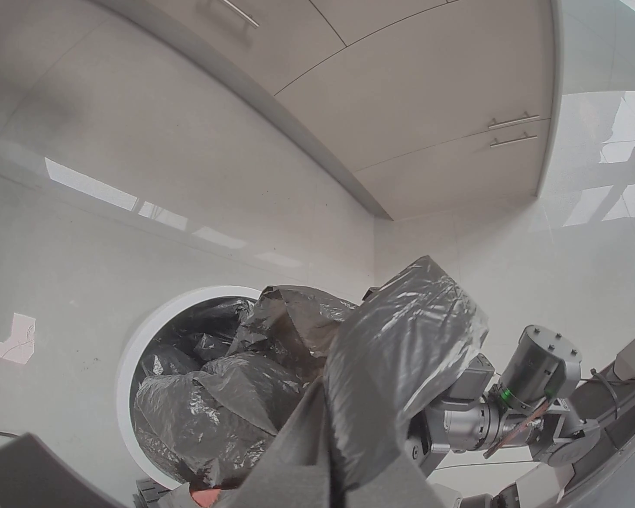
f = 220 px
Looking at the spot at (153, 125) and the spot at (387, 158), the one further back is the spot at (387, 158).
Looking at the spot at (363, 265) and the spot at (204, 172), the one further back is the spot at (363, 265).
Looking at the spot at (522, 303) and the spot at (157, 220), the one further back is the spot at (522, 303).
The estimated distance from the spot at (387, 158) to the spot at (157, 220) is 66.2 cm.
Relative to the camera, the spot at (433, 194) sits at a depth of 82.7 cm.
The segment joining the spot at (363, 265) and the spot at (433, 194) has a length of 43.0 cm.
